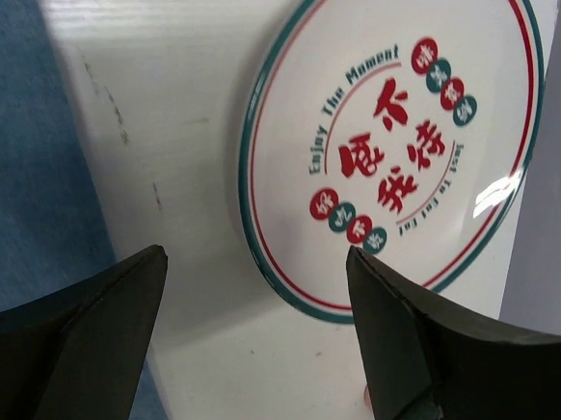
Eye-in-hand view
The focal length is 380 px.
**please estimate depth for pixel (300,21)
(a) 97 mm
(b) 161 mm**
(b)

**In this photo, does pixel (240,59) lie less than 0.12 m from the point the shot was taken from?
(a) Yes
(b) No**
(b)

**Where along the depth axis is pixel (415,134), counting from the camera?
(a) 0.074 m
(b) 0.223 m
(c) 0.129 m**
(b)

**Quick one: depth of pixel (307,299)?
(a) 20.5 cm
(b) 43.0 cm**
(a)

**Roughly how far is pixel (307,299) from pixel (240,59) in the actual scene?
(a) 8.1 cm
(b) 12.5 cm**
(b)

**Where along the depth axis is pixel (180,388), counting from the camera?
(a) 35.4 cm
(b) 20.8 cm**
(b)

